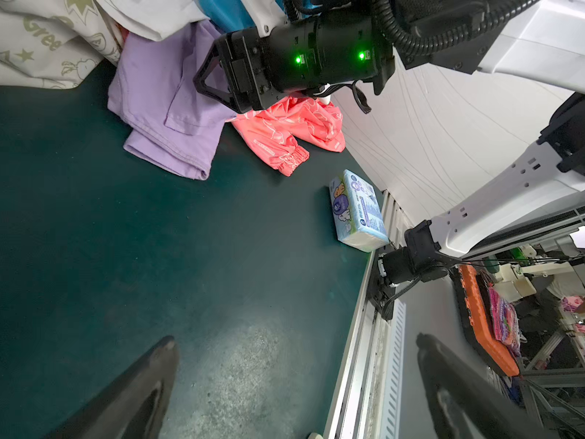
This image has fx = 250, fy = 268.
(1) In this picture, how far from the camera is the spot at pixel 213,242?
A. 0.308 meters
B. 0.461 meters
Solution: A. 0.308 meters
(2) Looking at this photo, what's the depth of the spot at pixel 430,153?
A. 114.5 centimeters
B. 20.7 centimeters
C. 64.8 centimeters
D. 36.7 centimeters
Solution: C. 64.8 centimeters
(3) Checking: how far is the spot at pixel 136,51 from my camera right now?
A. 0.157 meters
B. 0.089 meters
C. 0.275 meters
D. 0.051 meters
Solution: C. 0.275 meters
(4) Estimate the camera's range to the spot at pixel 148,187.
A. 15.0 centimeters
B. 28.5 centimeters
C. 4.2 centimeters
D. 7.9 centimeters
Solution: B. 28.5 centimeters
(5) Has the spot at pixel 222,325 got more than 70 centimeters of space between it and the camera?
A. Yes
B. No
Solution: B. No
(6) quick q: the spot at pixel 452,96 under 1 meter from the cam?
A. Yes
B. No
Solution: A. Yes
